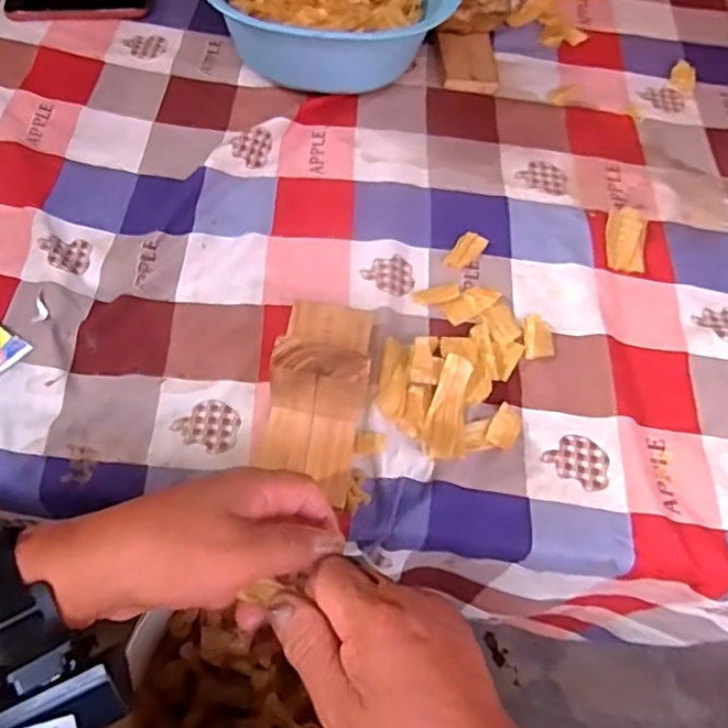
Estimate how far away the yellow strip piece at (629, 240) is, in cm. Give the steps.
Endpoints: (627, 206), (623, 273)
Real span ~ 6.5 cm
Span in pixels = sqrt((627 - 623)**2 + (273 - 206)**2) = 67 px
Focal length ~ 640 px
Depth = focal length * real span / span in pixels = 640 * 6.5 / 67 = 62.1 cm
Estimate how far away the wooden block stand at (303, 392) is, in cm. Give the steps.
Endpoints: (368, 313), (330, 503)
Real span ~ 14.5 cm
Span in pixels = sqrt((368 - 330)**2 + (503 - 313)**2) = 194 px
Depth = focal length * real span / span in pixels = 640 * 14.5 / 194 = 47.8 cm
